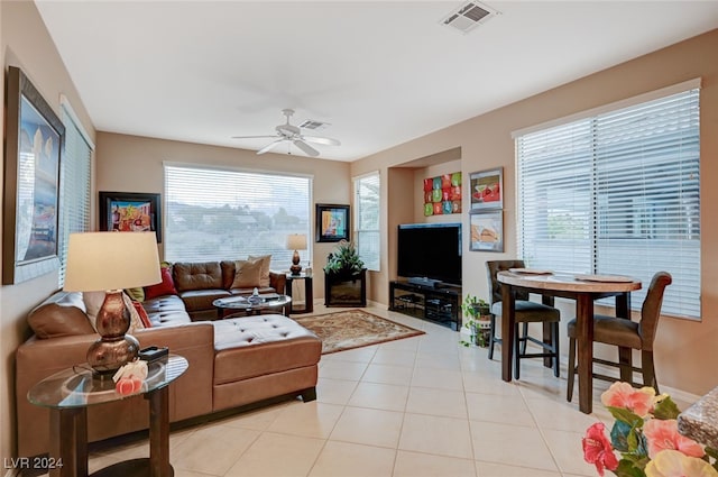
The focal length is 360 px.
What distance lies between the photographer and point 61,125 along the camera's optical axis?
8.41 feet

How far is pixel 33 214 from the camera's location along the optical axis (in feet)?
6.73

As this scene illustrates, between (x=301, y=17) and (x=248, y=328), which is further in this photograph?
(x=248, y=328)

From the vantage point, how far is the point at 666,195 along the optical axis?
9.01 ft

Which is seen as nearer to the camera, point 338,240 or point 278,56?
point 278,56

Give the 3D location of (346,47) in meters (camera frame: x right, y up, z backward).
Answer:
(-0.10, 1.42, -2.69)

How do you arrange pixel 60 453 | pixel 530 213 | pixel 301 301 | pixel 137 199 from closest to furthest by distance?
pixel 60 453 < pixel 530 213 < pixel 137 199 < pixel 301 301

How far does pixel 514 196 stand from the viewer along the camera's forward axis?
382cm

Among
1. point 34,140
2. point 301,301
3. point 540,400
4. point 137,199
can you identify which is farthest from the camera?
point 301,301

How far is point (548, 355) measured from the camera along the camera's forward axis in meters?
3.04

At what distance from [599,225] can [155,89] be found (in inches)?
168

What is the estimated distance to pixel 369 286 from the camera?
6.39 m

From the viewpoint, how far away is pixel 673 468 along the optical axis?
48 centimetres

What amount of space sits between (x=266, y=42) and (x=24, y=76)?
4.68 feet

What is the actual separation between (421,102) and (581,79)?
1.46 metres

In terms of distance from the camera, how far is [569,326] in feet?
8.82

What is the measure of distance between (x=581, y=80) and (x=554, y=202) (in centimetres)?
111

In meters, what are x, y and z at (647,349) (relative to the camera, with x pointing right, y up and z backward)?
(1.92, -0.74, -2.39)

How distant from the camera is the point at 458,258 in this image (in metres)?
4.66

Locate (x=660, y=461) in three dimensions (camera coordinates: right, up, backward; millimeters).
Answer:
(412, -306, -494)

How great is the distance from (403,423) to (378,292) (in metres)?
3.81

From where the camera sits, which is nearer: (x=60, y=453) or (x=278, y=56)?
(x=60, y=453)

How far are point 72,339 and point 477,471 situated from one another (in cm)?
224
